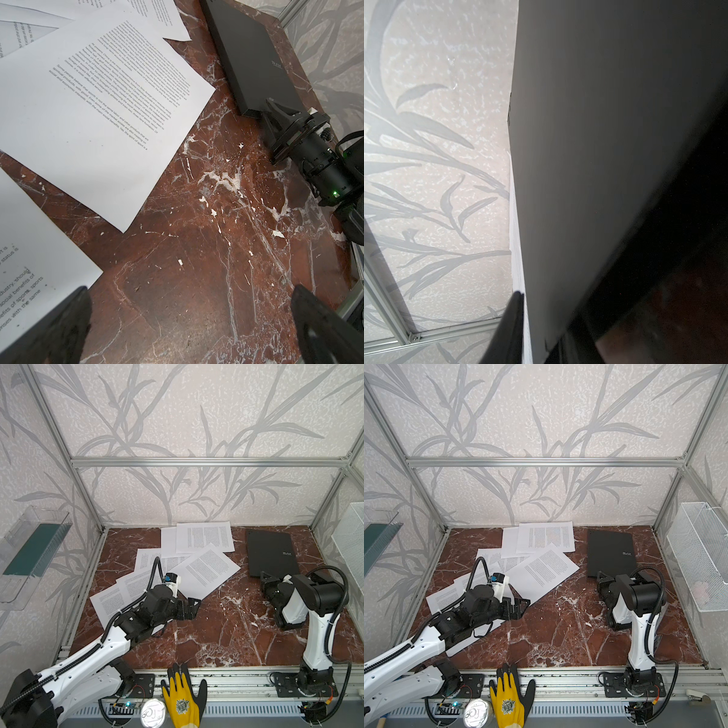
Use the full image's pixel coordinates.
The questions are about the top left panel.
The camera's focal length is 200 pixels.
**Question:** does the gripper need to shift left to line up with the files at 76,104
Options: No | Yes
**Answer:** Yes

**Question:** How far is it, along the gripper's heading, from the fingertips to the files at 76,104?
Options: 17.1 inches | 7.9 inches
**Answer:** 7.9 inches

